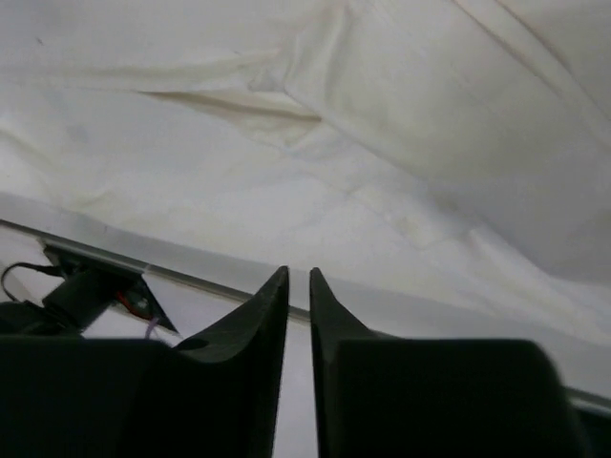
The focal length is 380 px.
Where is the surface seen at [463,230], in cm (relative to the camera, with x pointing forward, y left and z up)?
(20.8, -8.3, -0.2)

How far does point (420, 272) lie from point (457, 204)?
61 millimetres

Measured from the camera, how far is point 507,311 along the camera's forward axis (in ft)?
0.763

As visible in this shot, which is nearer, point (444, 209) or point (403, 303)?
point (444, 209)

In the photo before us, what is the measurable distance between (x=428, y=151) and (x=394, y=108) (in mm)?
27

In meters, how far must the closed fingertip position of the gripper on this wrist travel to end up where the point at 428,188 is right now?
0.093

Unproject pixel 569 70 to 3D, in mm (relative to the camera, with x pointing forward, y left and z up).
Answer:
(142, -98, 60)

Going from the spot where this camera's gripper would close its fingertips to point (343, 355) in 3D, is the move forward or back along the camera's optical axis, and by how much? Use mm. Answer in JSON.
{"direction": "back", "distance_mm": 111}

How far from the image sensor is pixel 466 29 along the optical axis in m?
0.148

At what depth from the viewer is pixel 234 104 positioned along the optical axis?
222 mm

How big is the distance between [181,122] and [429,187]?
16.6 cm

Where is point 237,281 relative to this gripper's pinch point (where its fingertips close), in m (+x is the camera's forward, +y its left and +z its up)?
(0.204, 0.067, -0.033)

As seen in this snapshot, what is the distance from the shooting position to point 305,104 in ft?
0.659

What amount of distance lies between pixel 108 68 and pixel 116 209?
160 millimetres

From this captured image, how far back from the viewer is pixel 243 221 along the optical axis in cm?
28.9

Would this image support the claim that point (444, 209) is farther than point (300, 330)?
No

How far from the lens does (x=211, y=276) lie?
36.8cm

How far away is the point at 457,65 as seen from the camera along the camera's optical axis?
6.19 inches

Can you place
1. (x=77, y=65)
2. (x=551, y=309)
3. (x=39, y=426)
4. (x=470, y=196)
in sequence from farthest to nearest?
(x=77, y=65) > (x=551, y=309) > (x=470, y=196) > (x=39, y=426)

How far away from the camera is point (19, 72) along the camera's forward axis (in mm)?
295

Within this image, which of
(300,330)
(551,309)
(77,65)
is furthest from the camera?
(300,330)

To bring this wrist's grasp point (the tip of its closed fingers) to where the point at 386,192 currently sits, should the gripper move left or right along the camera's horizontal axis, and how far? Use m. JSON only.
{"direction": "right", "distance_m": 0.047}

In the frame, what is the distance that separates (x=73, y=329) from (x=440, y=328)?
1.308 feet

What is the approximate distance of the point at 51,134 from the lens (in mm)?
335

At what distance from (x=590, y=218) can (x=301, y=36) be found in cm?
16.2

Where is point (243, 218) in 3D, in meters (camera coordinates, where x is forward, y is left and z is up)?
(0.286, 0.053, 0.006)
